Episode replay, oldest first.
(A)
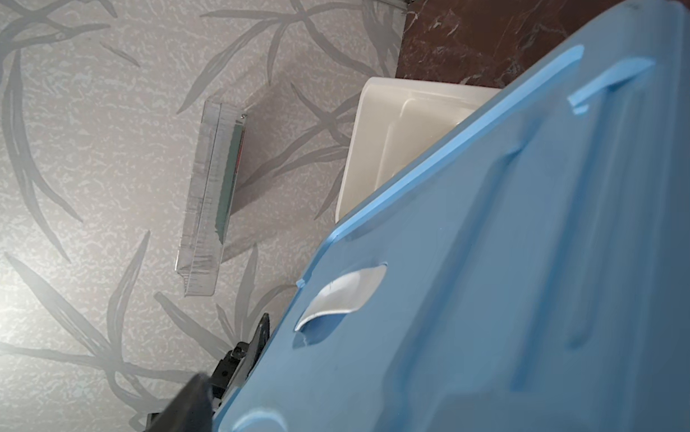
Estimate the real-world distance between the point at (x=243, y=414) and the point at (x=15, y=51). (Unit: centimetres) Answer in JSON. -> {"value_cm": 84.8}
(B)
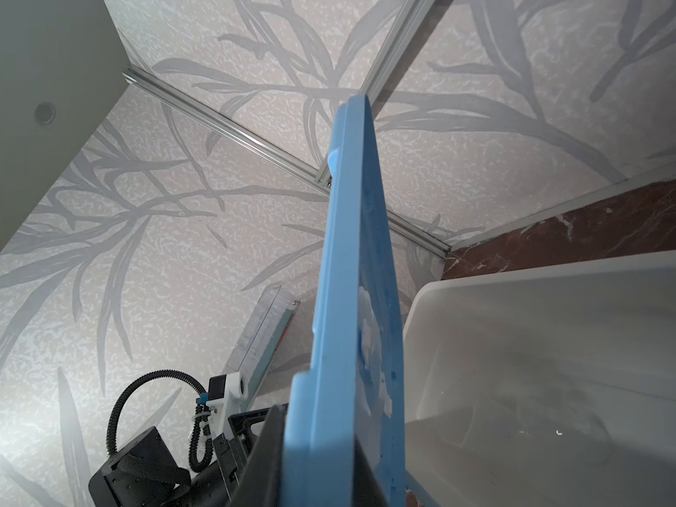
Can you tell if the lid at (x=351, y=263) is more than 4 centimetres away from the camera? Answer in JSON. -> {"value": true}
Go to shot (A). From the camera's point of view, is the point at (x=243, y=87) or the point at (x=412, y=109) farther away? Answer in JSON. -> {"value": "point at (x=243, y=87)"}
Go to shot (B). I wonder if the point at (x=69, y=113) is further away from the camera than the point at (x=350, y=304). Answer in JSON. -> {"value": true}
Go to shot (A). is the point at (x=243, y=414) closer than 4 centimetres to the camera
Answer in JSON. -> {"value": false}
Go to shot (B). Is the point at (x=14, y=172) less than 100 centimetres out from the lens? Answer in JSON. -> {"value": true}
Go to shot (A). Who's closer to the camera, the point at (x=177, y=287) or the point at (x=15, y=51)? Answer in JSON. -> {"value": "point at (x=15, y=51)"}
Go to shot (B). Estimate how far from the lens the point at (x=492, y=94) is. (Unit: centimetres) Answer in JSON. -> {"value_cm": 45.3}
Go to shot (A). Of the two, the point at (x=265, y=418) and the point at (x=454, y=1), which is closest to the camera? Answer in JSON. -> {"value": "point at (x=265, y=418)"}
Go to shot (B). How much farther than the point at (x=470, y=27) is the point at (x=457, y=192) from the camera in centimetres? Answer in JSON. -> {"value_cm": 26.4}
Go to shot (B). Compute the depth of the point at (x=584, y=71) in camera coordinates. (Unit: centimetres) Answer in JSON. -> {"value_cm": 39.3}
